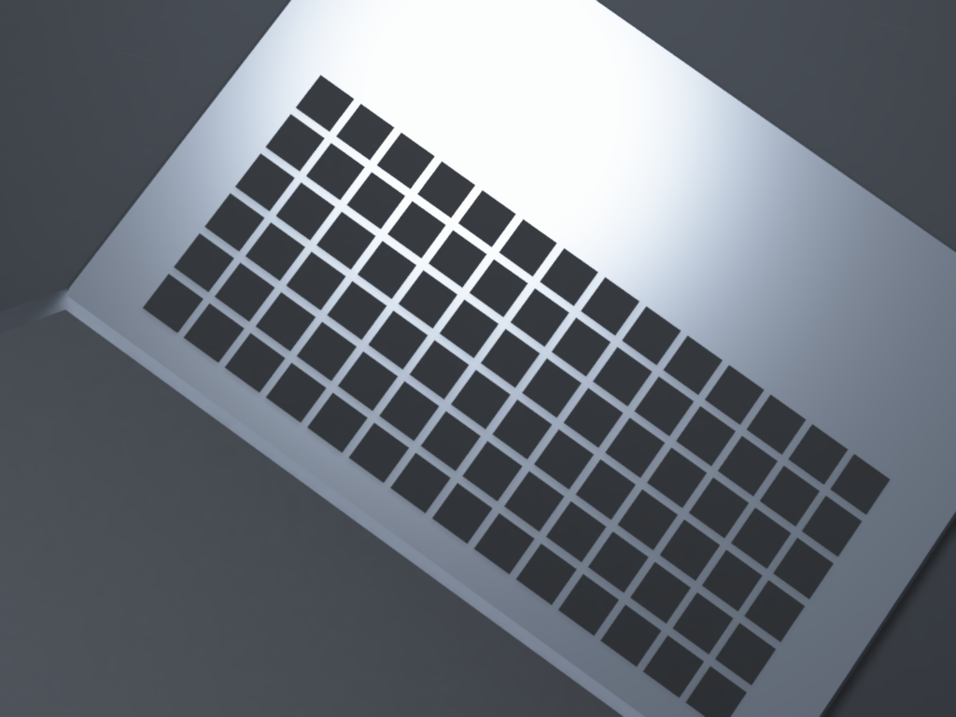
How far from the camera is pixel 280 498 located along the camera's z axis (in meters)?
0.380

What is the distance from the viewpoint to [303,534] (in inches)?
14.59

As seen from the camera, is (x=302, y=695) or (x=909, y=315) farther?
(x=909, y=315)

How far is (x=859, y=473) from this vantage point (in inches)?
16.09

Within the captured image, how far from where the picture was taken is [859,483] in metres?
0.408

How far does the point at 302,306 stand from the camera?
0.411 m

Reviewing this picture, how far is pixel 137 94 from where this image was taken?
0.430 metres

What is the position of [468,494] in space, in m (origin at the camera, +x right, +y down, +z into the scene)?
(-0.004, 0.050, 0.405)

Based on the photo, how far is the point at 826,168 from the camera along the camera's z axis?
0.421 meters

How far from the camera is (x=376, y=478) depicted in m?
0.406

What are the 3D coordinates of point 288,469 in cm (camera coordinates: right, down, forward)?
(-6.9, 4.0, 39.9)

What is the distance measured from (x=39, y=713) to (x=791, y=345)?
28.5cm

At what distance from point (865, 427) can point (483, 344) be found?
0.147m

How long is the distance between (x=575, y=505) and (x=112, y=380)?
0.561ft

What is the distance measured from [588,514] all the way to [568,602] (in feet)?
0.107

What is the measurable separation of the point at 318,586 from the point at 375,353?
0.096m

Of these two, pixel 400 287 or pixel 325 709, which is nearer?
pixel 325 709

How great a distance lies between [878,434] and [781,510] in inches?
1.85

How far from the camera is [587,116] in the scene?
0.421 m

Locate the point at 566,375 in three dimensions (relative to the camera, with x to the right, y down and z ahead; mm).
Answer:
(33, 6, 410)

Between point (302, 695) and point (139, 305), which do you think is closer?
point (302, 695)
